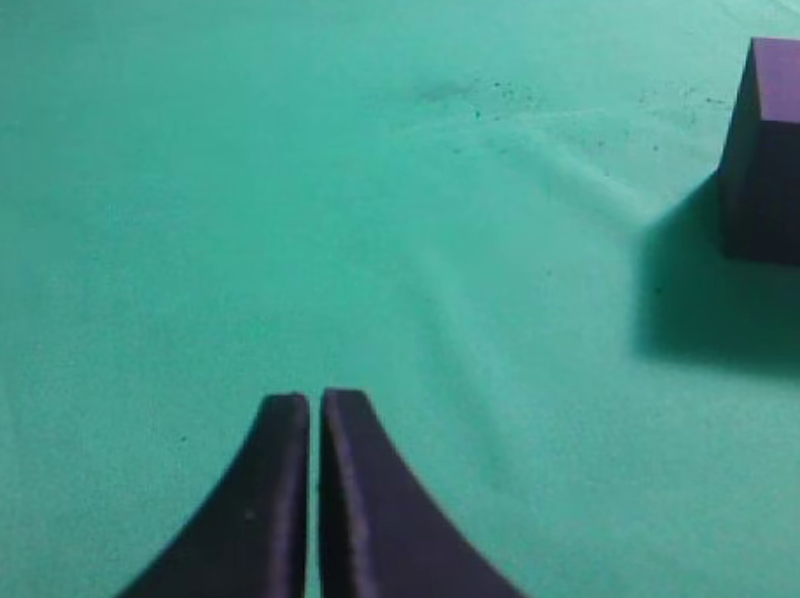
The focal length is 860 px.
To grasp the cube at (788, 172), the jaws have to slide right.
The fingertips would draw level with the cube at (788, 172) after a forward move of 7.3 inches.
